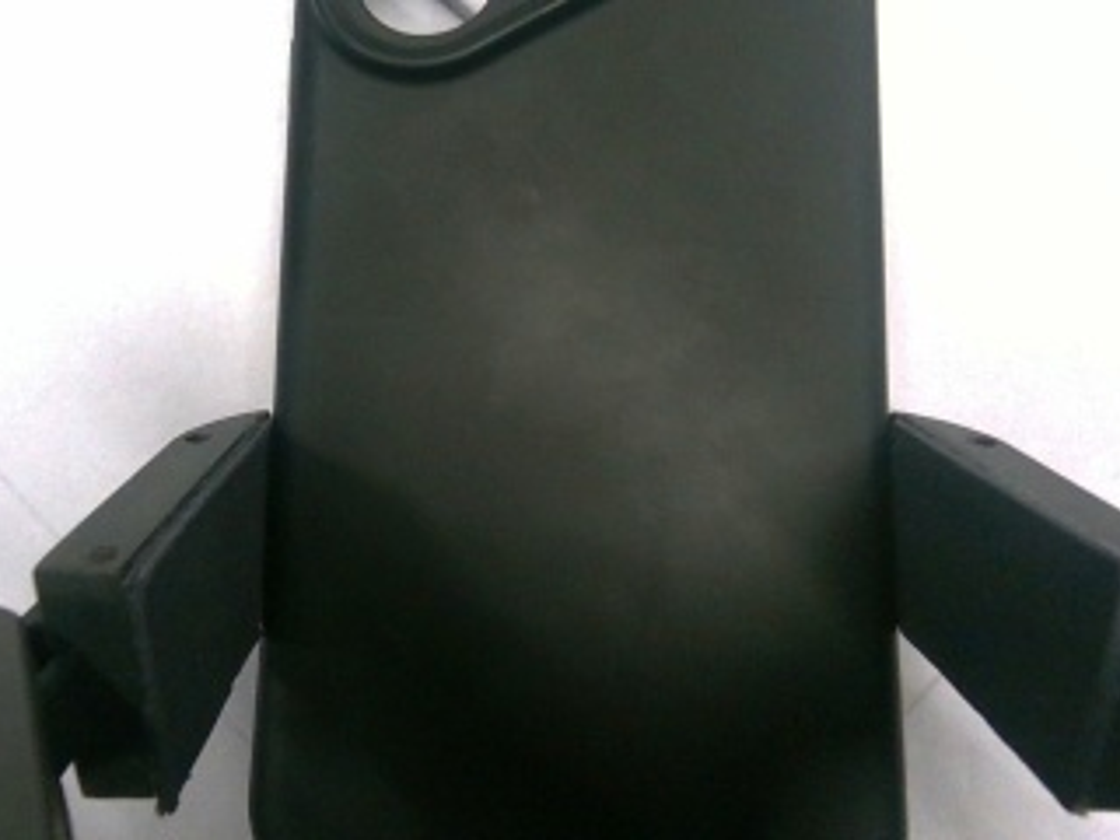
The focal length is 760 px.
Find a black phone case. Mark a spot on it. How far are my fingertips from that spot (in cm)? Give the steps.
Where the fingertips would meet: pixel (562, 463), depth: about 11.2 cm
Black phone case: pixel (579, 656), depth: about 8.0 cm
Forward = object depth - fingertip depth = 8.0 - 11.2 = -3.2 cm
Right of the fingertips: about -0.1 cm
Down from the fingertips: about 1.8 cm
Distance = sqrt(forward^2 + right^2 + down^2) = sqrt((-3.2)^2 + (-0.1)^2 + 1.8^2) = 3.7 cm
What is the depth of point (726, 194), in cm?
8.3
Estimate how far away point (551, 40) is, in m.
0.09
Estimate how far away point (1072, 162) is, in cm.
10.6
